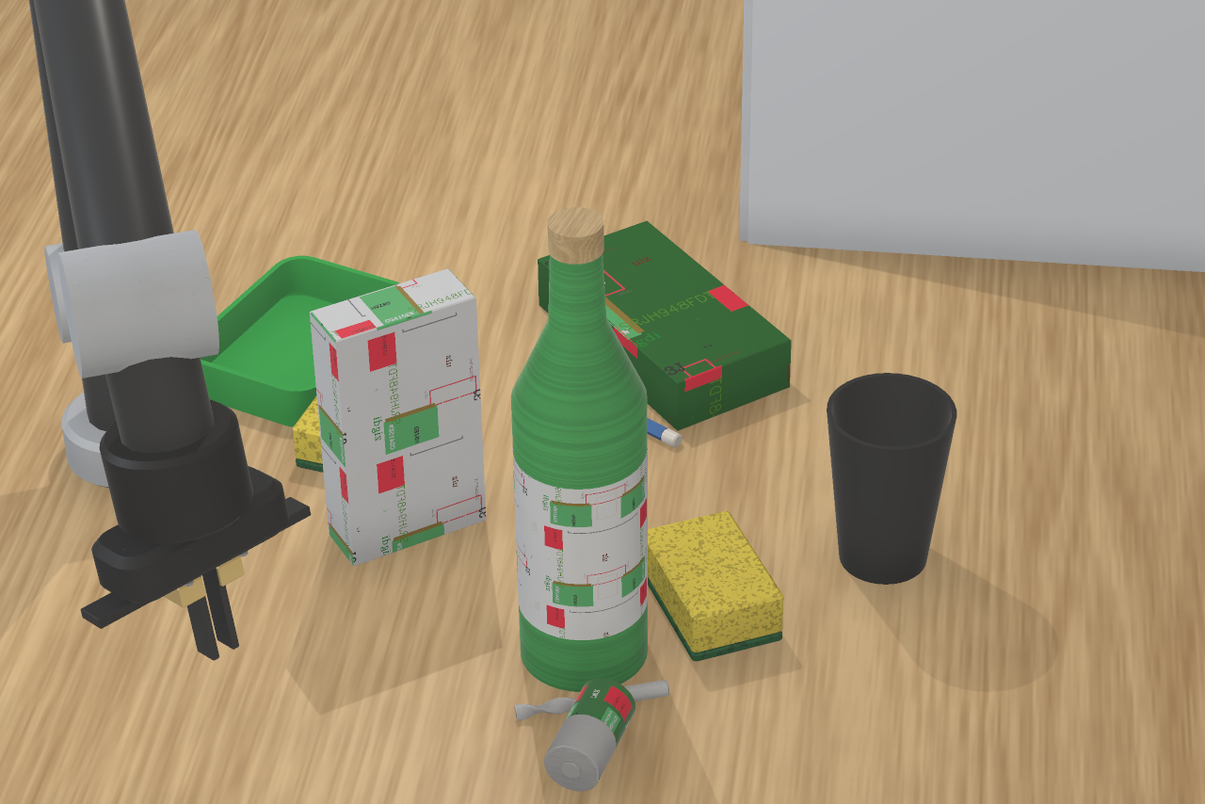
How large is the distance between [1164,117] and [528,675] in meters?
0.618

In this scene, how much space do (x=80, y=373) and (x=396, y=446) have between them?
0.381 m

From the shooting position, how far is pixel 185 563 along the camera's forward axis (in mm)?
1425

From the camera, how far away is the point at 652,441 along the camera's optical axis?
6.152 ft

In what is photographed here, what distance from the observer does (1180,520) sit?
70.95 inches

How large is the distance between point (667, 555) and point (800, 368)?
0.860ft

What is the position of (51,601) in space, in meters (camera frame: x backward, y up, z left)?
(-1.751, -0.121, 0.336)

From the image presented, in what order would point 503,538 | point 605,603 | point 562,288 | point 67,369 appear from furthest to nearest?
1. point 67,369
2. point 503,538
3. point 605,603
4. point 562,288

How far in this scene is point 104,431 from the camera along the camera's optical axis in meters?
1.831

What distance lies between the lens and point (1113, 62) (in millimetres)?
1941

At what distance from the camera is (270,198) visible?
2.122 m

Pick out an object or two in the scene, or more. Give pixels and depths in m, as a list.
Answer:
- sponge [713, 586]: 1.699 m

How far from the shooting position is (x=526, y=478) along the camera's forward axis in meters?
1.603

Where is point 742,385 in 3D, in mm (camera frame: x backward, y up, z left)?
(-1894, 11, -92)

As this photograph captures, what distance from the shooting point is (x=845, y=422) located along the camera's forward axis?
1.742 meters

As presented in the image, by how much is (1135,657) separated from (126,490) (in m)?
0.630

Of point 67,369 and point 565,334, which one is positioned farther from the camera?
point 67,369

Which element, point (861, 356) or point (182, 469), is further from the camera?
point (861, 356)
